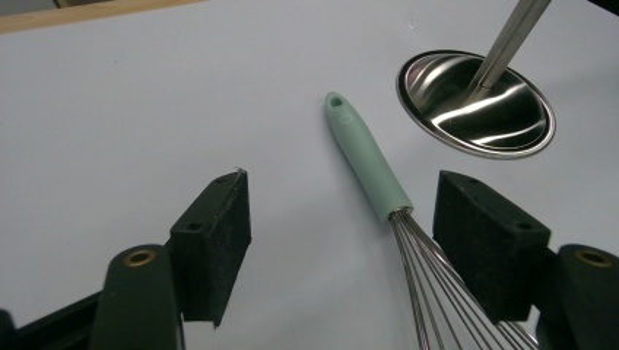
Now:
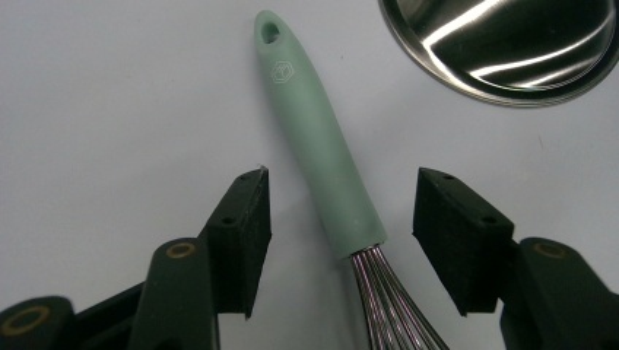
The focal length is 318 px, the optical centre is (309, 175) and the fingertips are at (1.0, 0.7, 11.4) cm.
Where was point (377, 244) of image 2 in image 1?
[407, 207]
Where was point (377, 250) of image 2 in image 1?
[407, 212]
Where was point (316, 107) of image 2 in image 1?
[366, 137]
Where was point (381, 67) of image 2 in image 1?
[403, 131]
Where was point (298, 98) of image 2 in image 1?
[355, 132]
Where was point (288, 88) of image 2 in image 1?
[349, 126]
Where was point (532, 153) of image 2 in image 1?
[506, 185]
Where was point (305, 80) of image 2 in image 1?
[359, 124]
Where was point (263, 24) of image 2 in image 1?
[331, 98]
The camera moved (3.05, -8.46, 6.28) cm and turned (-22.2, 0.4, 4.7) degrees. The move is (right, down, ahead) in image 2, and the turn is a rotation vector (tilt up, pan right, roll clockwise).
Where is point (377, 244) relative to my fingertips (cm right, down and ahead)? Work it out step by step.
In image 1: (407, 207)
Lens distortion: small
With the camera's turn undone = (407, 207) rotated by (22.2, -0.4, -4.7) degrees = (406, 73)
Parallax in y = 73 - 244 = -171 px
Pixels from centre = 73 - 175 = -102 px
Depth = (focal length × move down - pixels from centre × move ahead) / parallax = (318 × (-8.46) - (-102) × 6.28) / (-171) = (-2690.28 - (-640.56)) / (-171) = -2049.72 / (-171) = 12.0 cm
Right of the camera = (x - centre x) × depth / focal length = (377 - 309) × 12.0 / 318 = 2.6 cm
Down from the camera = (y - centre y) × depth / focal length = (244 - 175) × 12.0 / 318 = 2.6 cm
Offset = (right, down, depth) - fingertips = (2.6, 2.6, 12.0) - (1.0, 0.7, 11.4) = (1.6, 1.9, 0.6) cm
If I closed now, would that point be between the fingertips? no
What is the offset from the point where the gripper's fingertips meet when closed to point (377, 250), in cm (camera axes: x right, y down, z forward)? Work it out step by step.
In image 1: (407, 212)
Lens distortion: small
With the camera's turn undone = (407, 212) rotated by (22.2, -0.4, -4.7) degrees = (406, 78)
Parallax in y = 78 - 250 = -172 px
Pixels from centre = 78 - 175 = -97 px
Depth = (focal length × move down - pixels from centre × move ahead) / parallax = (318 × (-8.46) - (-97) × 6.28) / (-172) = (-2690.28 - (-609.16)) / (-172) = -2081.12 / (-172) = 12.1 cm
Right of the camera = (x - centre x) × depth / focal length = (377 - 309) × 12.1 / 318 = 2.6 cm
Down from the camera = (y - centre y) × depth / focal length = (250 - 175) × 12.1 / 318 = 2.9 cm
Offset = (right, down, depth) - fingertips = (2.6, 2.9, 12.1) - (1.0, 0.7, 11.4) = (1.6, 2.2, 0.7) cm
If I closed now, would that point be between the fingertips? no
